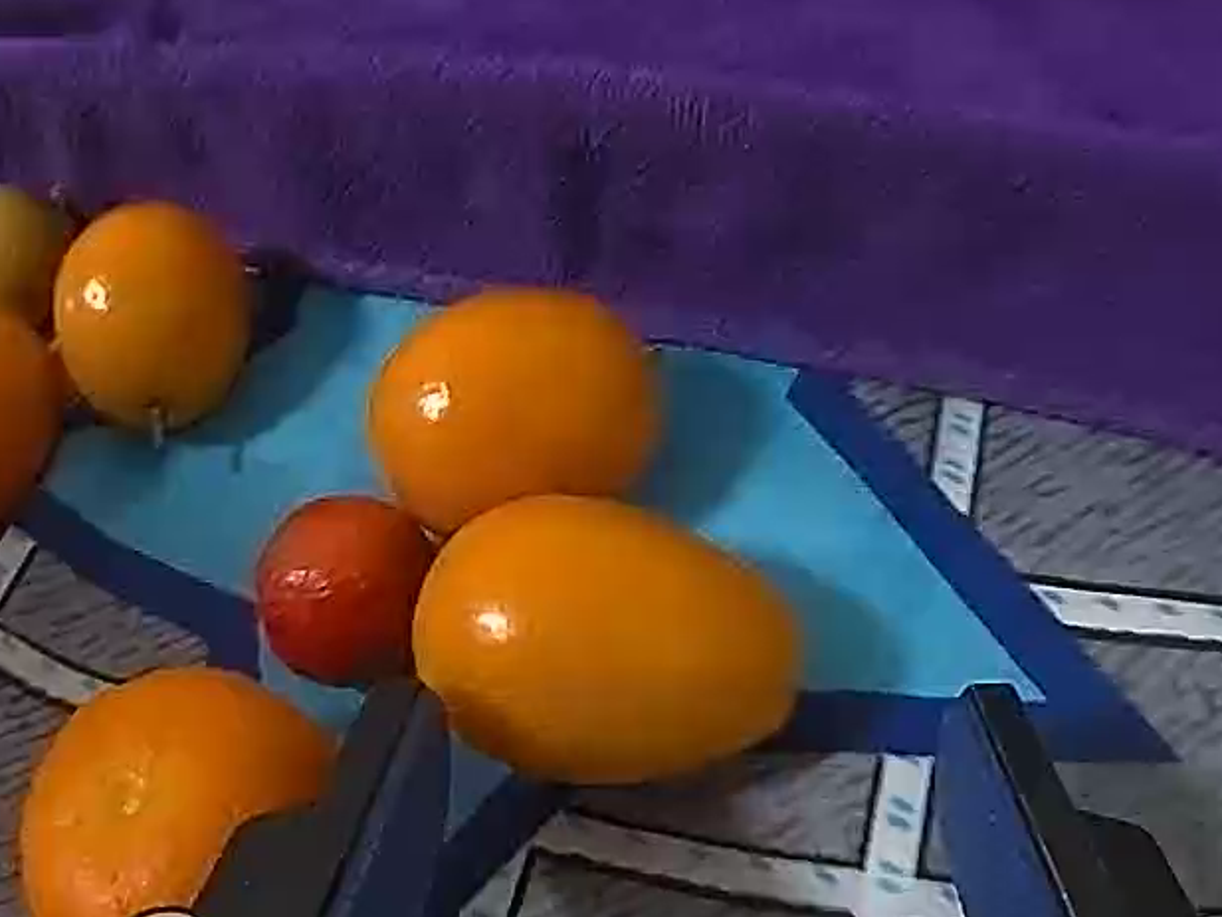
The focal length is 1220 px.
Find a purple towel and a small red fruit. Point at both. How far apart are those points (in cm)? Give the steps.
Purple towel: at (704, 2), depth ≈ 21.6 cm
Small red fruit: at (341, 567), depth ≈ 13.4 cm
Difference in the image plane ≈ 10.1 cm
Depth difference = 21.6 − 13.4 = 8.2 cm
Total distance = √(difference in the image plane² + depth difference²) = √(10.1² + 8.2²) = 13.0 cm
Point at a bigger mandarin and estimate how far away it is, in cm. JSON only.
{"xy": [143, 789], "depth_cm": 10.7}
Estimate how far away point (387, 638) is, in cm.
13.3
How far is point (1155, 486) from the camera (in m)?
0.15
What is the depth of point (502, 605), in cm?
11.9
